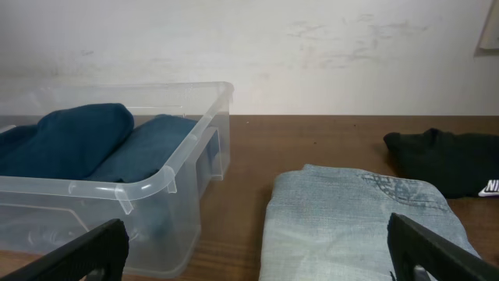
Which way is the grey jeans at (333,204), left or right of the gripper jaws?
Right.

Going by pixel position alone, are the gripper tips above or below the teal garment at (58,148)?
Below.

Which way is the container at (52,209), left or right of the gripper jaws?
Left.

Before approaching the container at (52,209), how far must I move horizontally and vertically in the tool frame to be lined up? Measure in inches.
7 in to the left; 3 in down.

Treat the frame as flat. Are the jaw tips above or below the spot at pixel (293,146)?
Below.

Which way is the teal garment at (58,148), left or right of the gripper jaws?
Left.

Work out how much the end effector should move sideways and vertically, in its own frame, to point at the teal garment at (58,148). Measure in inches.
10 in to the left; 3 in down.

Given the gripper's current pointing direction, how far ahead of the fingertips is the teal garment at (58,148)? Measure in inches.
9 in.

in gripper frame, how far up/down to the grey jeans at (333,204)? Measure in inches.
4 in down.

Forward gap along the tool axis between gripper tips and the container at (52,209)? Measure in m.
0.11 m.

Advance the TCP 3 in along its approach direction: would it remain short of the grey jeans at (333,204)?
Yes.

